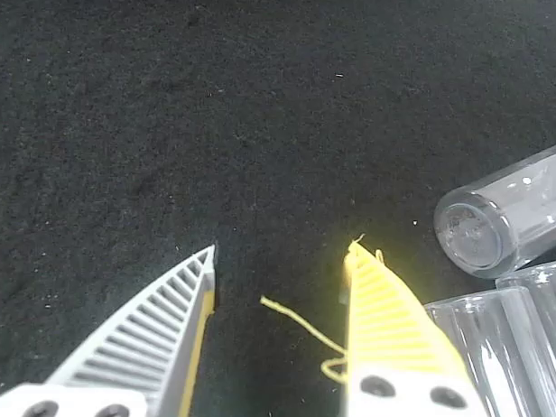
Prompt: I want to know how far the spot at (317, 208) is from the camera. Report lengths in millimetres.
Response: 197 millimeters

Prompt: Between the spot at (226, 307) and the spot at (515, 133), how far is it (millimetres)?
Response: 196 millimeters

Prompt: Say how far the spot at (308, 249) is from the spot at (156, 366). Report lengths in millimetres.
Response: 108 millimeters

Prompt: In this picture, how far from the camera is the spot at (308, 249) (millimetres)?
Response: 187 millimeters

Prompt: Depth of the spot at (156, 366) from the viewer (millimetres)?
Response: 88 millimeters

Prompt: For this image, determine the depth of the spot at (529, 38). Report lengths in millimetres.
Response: 283 millimeters

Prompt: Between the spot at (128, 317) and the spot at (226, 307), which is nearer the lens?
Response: The spot at (128, 317)

